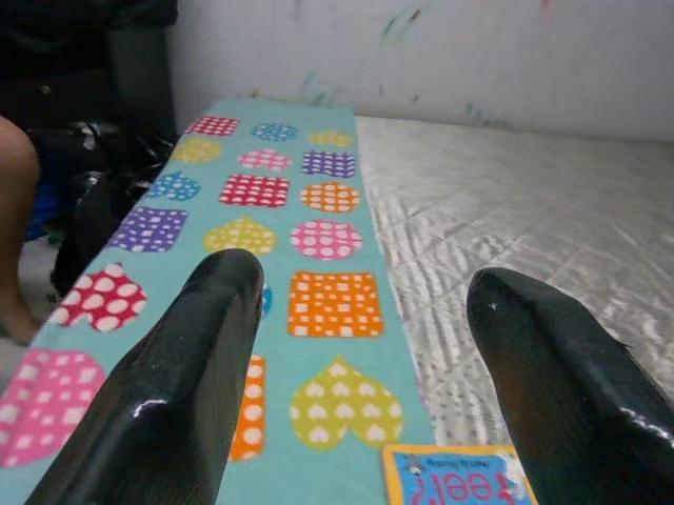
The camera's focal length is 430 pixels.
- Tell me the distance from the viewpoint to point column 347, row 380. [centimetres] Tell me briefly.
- Point column 347, row 380 lies at roughly 50.2 centimetres from the camera.
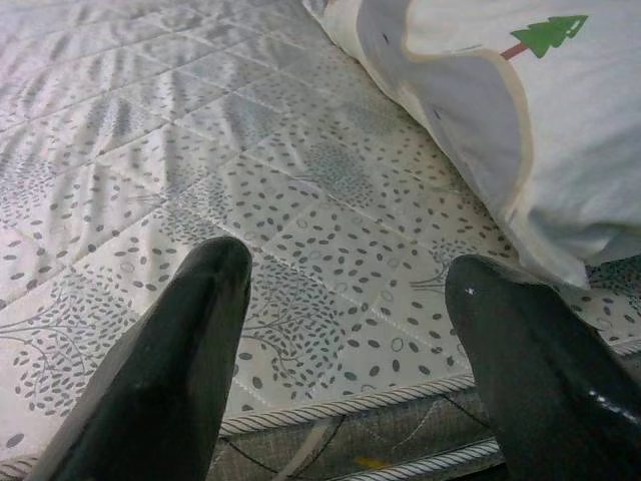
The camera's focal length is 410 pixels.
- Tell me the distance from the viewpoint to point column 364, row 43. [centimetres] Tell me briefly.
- Point column 364, row 43 lies at roughly 54.6 centimetres from the camera.
